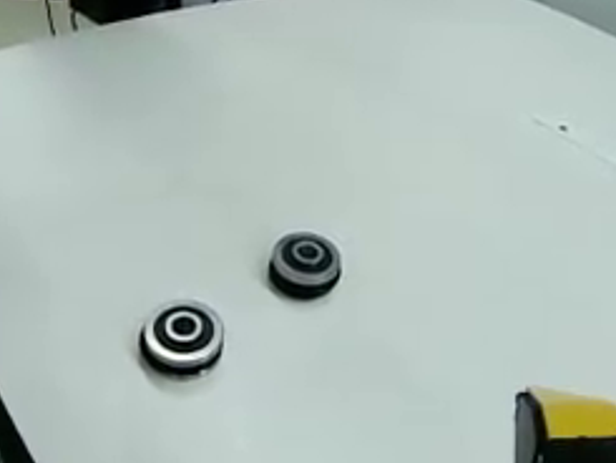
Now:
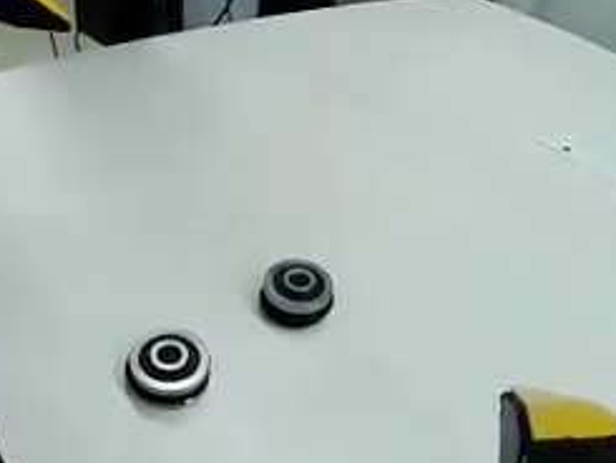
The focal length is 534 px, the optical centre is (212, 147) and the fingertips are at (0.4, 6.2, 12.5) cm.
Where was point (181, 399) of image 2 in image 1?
[194, 371]
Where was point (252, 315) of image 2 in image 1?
[261, 287]
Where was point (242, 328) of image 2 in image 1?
[252, 299]
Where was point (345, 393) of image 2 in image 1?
[354, 366]
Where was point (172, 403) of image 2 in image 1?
[185, 374]
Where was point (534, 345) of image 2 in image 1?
[533, 326]
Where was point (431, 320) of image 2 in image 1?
[434, 296]
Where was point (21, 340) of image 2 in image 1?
[31, 317]
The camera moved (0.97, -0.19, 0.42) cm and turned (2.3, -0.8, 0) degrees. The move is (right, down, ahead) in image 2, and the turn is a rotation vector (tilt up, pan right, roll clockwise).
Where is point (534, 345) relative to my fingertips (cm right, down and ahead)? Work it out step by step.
In image 1: (533, 326)
Lens distortion: too large to triangulate
Depth ≈ 27.6 cm
Right of the camera ≈ 20.4 cm
Down from the camera ≈ 12.6 cm
Offset = (right, down, depth) - fingertips = (20.4, 12.6, 27.6) - (0.4, 6.2, 12.5) = (20.0, 6.4, 15.1) cm
If I closed now, would that point be between the fingertips? no
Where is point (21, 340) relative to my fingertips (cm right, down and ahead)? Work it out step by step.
In image 1: (31, 317)
Lens distortion: too large to triangulate
Depth ≈ 27.7 cm
Right of the camera ≈ -10.9 cm
Down from the camera ≈ 11.1 cm
Offset = (right, down, depth) - fingertips = (-10.9, 11.1, 27.7) - (0.4, 6.2, 12.5) = (-11.3, 4.9, 15.2) cm
If I closed now, would that point be between the fingertips? no
